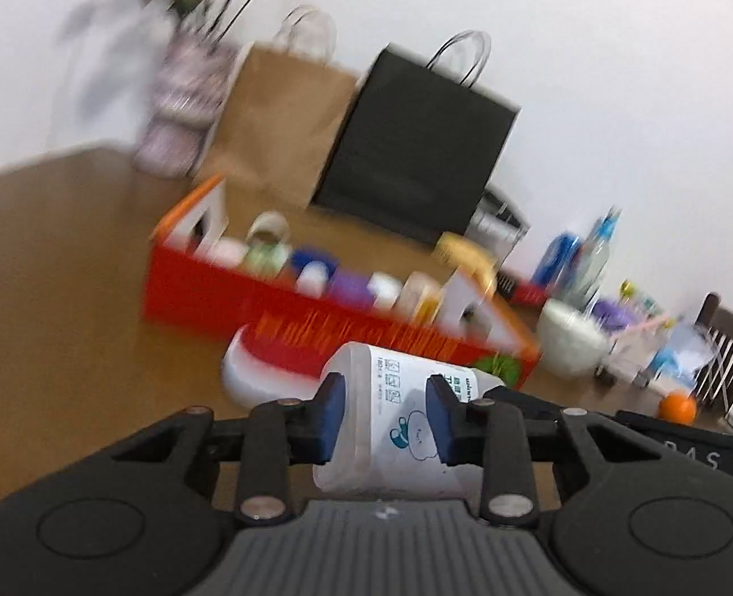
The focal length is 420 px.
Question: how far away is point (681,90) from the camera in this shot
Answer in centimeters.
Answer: Maybe 71.7 centimeters.

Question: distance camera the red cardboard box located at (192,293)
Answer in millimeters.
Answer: Roughly 279 millimeters.

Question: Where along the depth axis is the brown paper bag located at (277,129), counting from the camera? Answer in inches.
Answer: 25.9 inches.

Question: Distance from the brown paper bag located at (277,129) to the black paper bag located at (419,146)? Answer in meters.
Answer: approx 0.238 meters

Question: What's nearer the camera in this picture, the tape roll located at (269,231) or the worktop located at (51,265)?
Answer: The worktop is nearer the lens.

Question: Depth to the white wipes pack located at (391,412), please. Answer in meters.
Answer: The white wipes pack located at (391,412) sits about 0.138 meters away.

